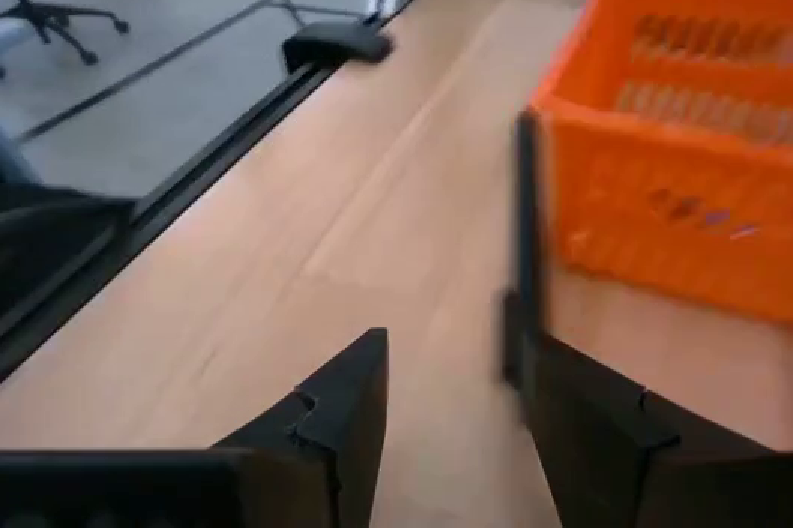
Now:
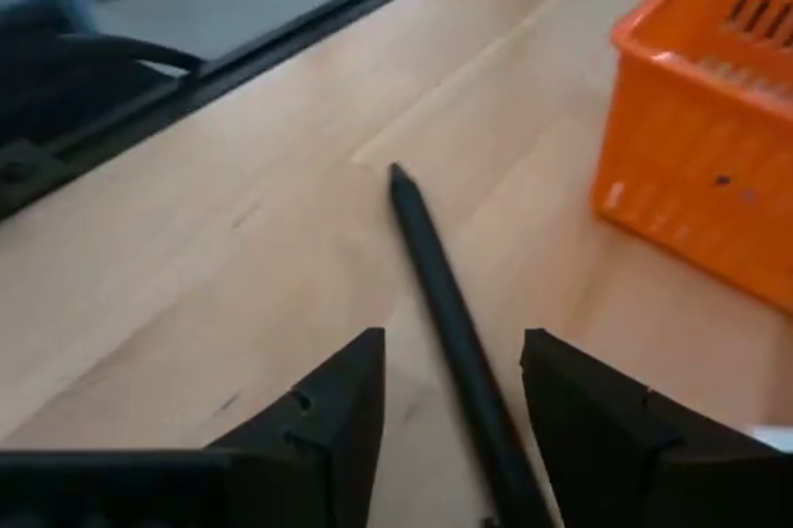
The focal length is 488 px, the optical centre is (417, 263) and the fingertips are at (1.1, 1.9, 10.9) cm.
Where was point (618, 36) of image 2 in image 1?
[542, 99]
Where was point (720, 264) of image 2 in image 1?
[700, 291]
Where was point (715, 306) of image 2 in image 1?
[709, 334]
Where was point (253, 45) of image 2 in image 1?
[188, 167]
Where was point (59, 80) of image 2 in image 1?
out of view
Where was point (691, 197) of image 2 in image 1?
[650, 232]
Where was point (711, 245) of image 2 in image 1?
[684, 274]
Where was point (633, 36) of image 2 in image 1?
[556, 95]
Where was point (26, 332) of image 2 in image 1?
out of view
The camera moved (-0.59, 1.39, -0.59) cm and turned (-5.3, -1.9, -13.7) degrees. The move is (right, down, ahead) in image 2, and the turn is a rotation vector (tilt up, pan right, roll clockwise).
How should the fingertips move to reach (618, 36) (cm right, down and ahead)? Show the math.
Same point in image 1: (542, 99)
Lens distortion: small
With the camera's turn undone = (542, 99) rotated by (5.3, 1.9, 13.7) degrees = (606, 84)
Disparity in y = 84 − 36 = 48 px
Pixels from centre = 84 − 263 = -179 px
Depth = (focal length × move down − pixels from centre × move ahead) ÷ disparity = (488 × 1.39 − (-179) × (-0.59)) ÷ 48 = (678.32 − 105.61) ÷ 48 = 572.71 ÷ 48 = 11.9 cm
Right of the camera = (x − centre x) × depth ÷ focal length = (618 − 417) × 11.9 ÷ 488 = 4.9 cm
Down from the camera = (y − centre y) × depth ÷ focal length = (36 − 263) × 11.9 ÷ 488 = -5.5 cm
From the fingertips = (right, down, depth) − fingertips = (4.9, -5.5, 11.9) − (1.1, 1.9, 10.9) = (3.8, -7.4, 1.0) cm
Is that point where the fingertips would close? no
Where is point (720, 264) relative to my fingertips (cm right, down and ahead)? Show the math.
Same point in image 1: (700, 291)
Lens distortion: small
With the camera's turn undone = (700, 291) rotated by (5.3, 1.9, 13.7) degrees = (710, 315)
Disparity in y = 315 − 264 = 51 px
Pixels from centre = 315 − 263 = 52 px
Depth = (focal length × move down − pixels from centre × move ahead) ÷ disparity = (488 × 1.39 − 52 × (-0.59)) ÷ 51 = (678.32 − (-30.68)) ÷ 51 = 709 ÷ 51 = 13.9 cm
Right of the camera = (x − centre x) × depth ÷ focal length = (720 − 417) × 13.9 ÷ 488 = 8.6 cm
Down from the camera = (y − centre y) × depth ÷ focal length = (264 − 263) × 13.9 ÷ 488 = 0.0 cm
From the fingertips = (right, down, depth) − fingertips = (8.6, 0.0, 13.9) − (1.1, 1.9, 10.9) = (7.5, -1.9, 3.0) cm
Is that point where the fingertips would close? no
